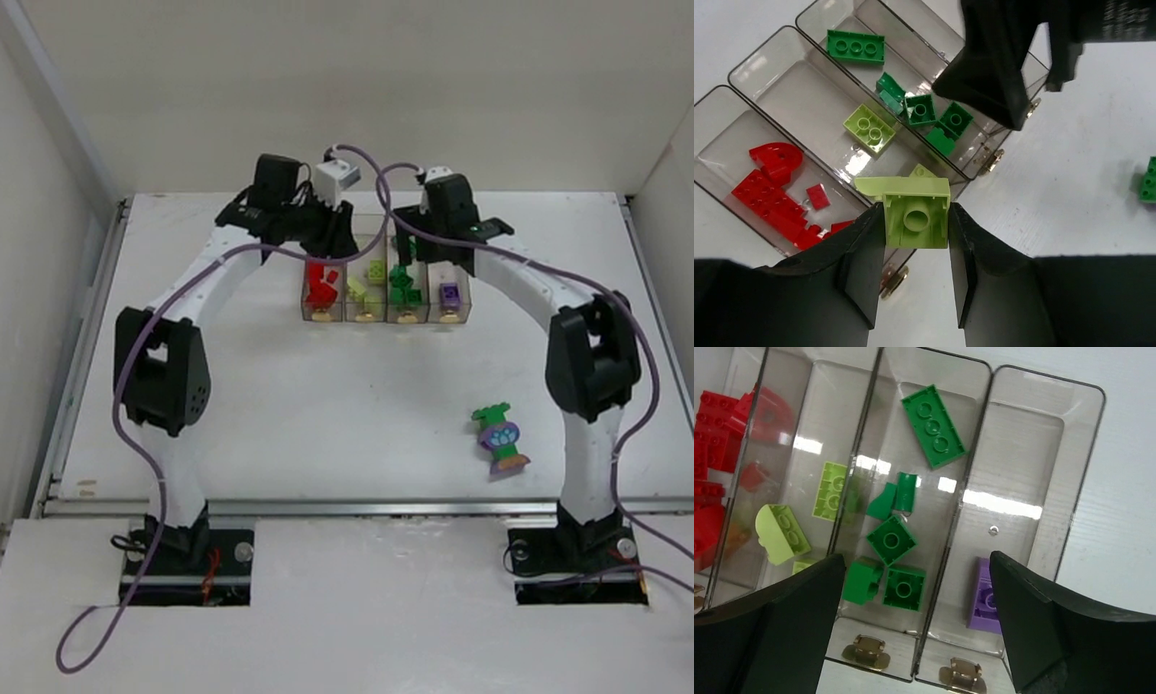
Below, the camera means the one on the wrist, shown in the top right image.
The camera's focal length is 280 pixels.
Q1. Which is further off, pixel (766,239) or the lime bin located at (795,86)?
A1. the lime bin located at (795,86)

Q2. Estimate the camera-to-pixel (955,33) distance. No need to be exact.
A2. roughly 14 inches

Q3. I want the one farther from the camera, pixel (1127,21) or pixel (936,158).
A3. pixel (936,158)

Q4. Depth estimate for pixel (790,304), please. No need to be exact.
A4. roughly 2 inches

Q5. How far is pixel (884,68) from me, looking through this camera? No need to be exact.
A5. roughly 13 inches

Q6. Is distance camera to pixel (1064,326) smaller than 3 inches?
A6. yes

